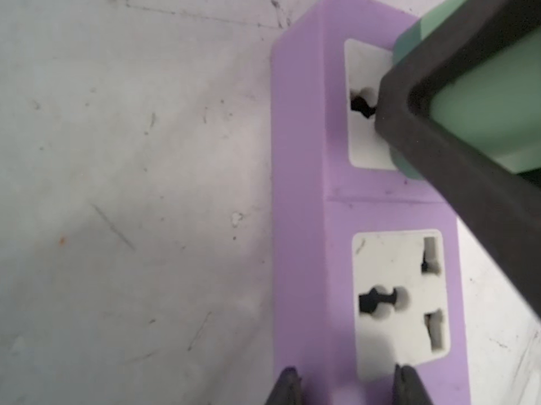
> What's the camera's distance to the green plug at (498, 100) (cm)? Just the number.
6.9
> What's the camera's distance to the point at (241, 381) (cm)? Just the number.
11.4
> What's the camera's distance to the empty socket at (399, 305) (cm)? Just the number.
10.0
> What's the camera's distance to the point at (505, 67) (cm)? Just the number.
6.7
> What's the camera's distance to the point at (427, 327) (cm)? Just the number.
10.3
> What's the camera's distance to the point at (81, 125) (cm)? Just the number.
10.4
